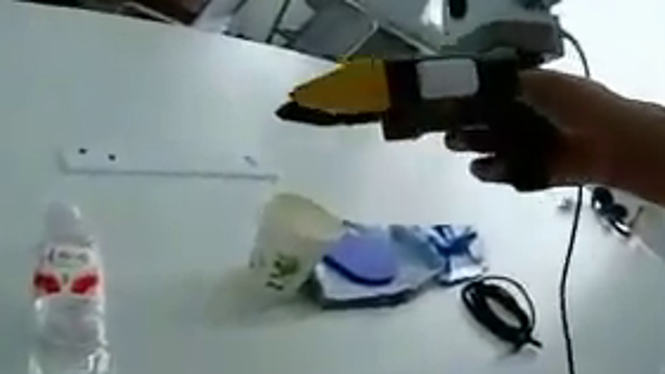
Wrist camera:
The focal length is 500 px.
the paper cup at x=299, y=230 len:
89 millimeters
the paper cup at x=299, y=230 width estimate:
58 millimeters
